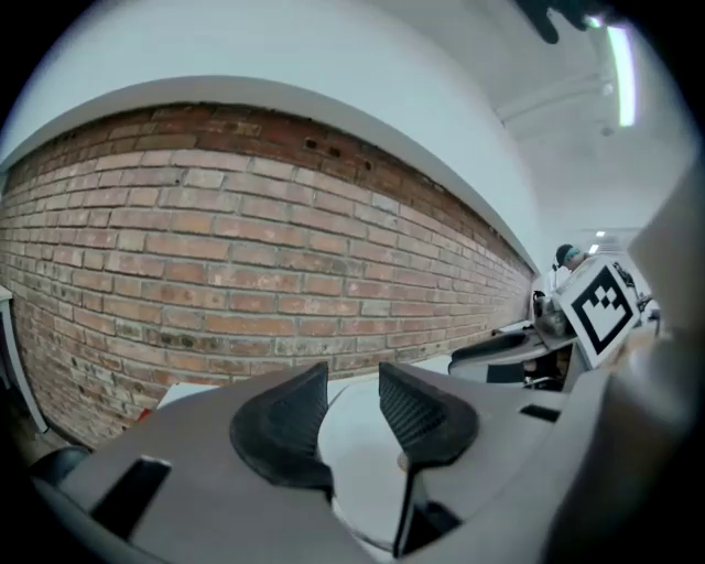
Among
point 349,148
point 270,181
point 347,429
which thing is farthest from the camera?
point 349,148

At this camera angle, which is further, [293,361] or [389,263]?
[389,263]

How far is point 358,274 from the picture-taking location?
0.51 meters

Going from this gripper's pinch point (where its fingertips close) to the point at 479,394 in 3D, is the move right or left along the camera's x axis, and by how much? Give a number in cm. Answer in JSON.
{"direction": "right", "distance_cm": 4.5}

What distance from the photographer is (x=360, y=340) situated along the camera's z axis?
0.52m

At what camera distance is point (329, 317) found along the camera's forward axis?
18.62 inches

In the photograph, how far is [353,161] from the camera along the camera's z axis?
1.548 feet

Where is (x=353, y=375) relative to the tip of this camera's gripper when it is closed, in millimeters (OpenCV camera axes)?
(-3, 259, 408)

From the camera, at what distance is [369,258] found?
1.700 feet

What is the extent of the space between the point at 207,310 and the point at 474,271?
1.17 meters

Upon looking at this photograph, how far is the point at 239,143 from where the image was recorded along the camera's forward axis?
0.33 meters

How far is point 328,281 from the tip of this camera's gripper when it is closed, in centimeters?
36.8

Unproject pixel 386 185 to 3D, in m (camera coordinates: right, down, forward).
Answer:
(0.121, -0.341, 0.531)

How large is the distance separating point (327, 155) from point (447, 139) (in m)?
0.48

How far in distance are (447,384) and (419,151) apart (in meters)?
0.63

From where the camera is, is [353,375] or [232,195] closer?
[232,195]

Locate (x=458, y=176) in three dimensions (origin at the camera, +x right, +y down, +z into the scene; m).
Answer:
(0.414, -0.409, 0.514)

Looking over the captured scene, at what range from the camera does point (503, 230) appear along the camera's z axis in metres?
0.85

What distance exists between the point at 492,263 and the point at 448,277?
0.60 m

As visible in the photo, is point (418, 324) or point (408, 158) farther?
point (418, 324)

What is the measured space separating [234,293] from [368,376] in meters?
0.40

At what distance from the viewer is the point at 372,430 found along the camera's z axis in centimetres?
23.4

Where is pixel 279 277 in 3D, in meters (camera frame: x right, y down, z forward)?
(-0.186, -0.014, 0.408)

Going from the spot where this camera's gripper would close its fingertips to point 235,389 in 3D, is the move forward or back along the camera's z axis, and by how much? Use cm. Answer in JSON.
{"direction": "back", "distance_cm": 4.5}

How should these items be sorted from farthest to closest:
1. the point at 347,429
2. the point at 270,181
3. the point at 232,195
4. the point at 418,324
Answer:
1. the point at 418,324
2. the point at 270,181
3. the point at 232,195
4. the point at 347,429

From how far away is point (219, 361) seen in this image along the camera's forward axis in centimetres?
34.7

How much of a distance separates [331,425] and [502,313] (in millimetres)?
1606
